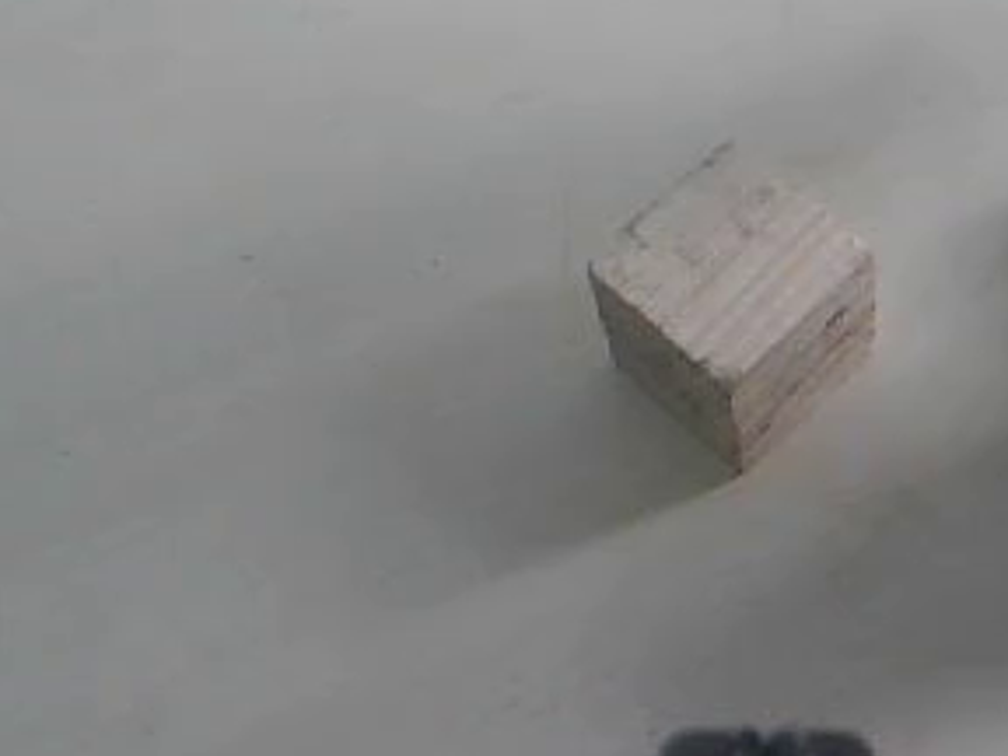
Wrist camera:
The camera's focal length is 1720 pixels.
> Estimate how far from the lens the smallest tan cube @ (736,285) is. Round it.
40 centimetres
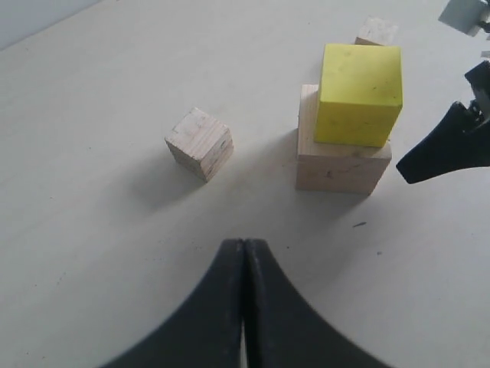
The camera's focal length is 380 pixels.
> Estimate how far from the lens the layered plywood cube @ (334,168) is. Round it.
35 centimetres
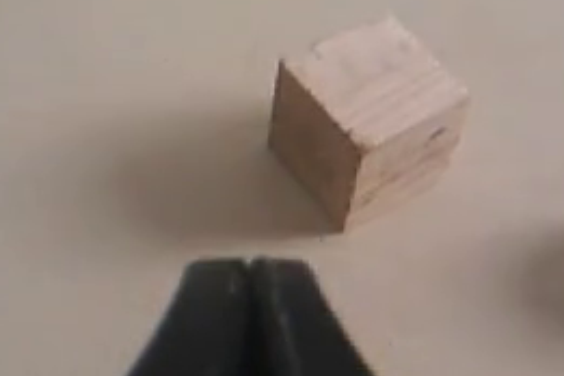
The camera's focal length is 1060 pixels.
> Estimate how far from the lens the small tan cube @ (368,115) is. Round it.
36 centimetres
